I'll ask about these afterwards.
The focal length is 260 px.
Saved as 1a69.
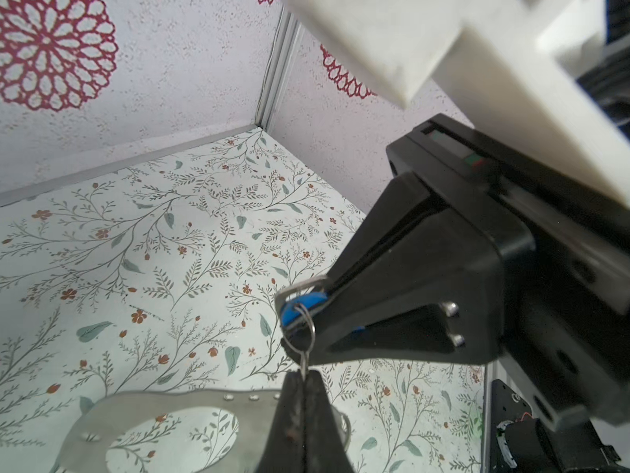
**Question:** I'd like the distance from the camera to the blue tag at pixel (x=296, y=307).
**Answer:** Around 4.1 inches

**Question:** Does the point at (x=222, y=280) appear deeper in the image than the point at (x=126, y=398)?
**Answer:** Yes

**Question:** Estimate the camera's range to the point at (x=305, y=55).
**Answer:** Around 25.2 inches

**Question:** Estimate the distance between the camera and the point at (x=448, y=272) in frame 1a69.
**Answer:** Around 3.0 inches

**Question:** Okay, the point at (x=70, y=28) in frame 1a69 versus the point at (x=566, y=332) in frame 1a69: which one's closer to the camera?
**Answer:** The point at (x=566, y=332) in frame 1a69

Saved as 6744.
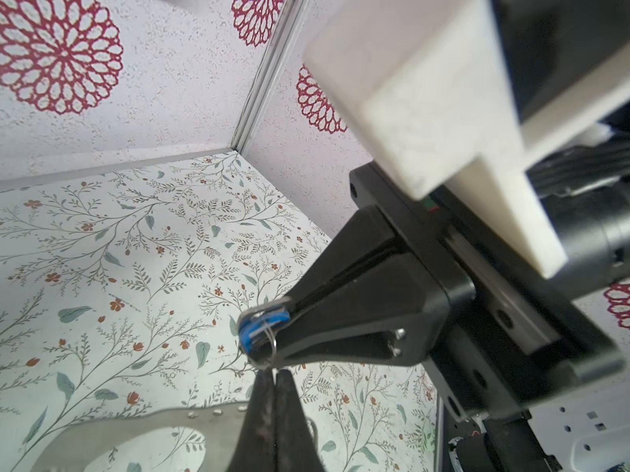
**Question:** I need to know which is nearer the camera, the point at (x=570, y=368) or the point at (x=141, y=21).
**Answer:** The point at (x=570, y=368)

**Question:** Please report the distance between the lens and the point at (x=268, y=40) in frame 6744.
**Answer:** Around 25.5 inches

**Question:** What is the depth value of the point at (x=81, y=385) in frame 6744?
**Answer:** Around 9.6 inches

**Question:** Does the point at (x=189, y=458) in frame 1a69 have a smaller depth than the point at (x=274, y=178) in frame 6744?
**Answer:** Yes

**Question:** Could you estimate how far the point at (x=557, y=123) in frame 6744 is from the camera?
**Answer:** Around 2.1 inches

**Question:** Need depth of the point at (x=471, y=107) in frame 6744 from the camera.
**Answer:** Around 1.8 inches

